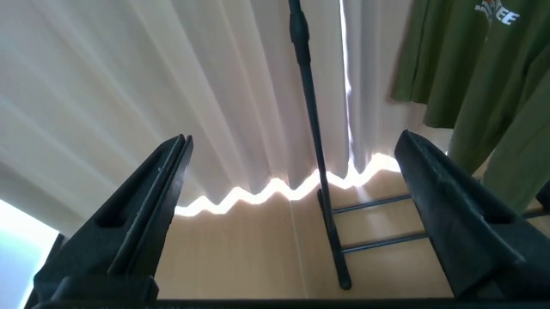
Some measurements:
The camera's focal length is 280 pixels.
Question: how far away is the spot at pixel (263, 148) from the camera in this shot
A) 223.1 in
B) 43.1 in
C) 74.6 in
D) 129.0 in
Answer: B)

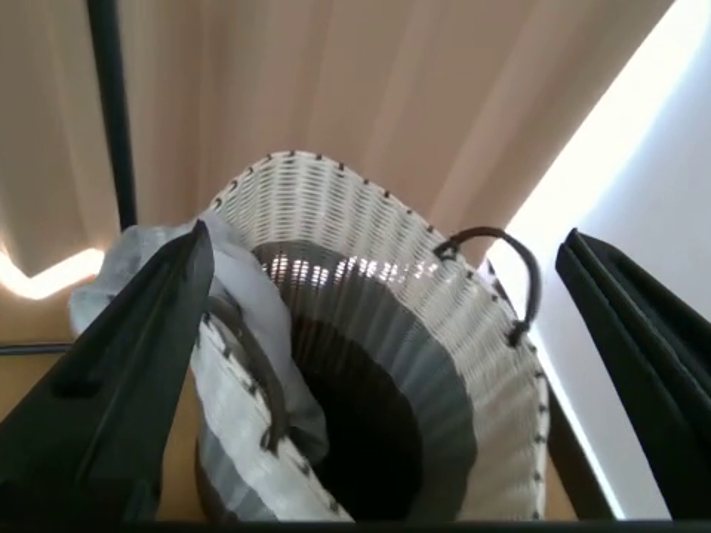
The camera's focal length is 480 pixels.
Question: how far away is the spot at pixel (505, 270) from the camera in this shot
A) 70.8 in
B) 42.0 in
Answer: B)

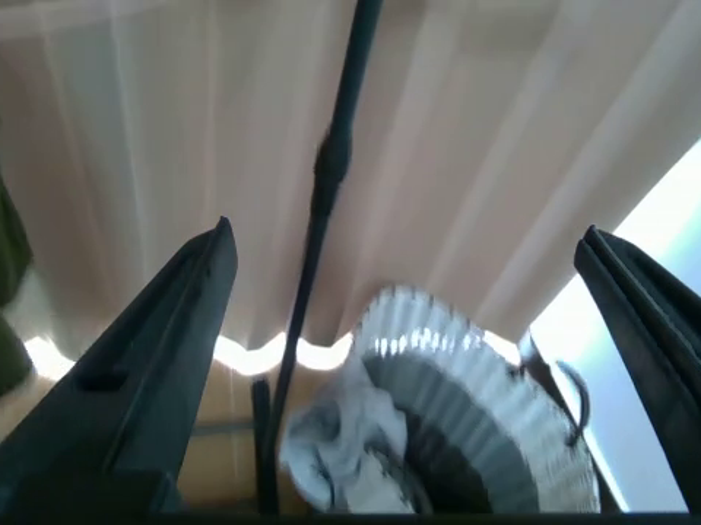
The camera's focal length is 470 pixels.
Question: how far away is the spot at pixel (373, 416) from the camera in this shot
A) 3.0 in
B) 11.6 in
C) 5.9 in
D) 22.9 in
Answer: D)

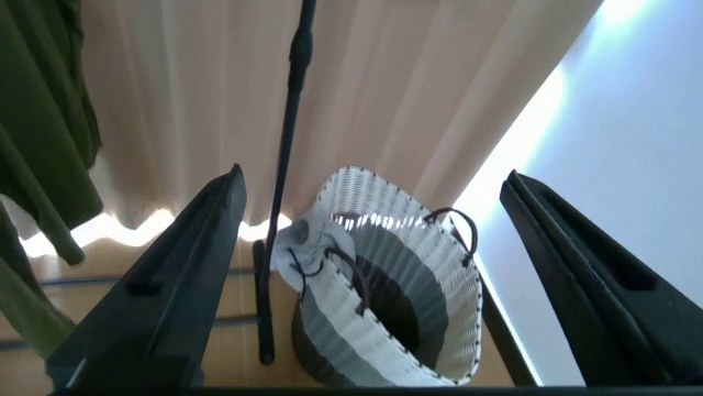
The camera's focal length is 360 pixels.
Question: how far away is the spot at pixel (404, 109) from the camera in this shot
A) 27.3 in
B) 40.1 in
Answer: B)

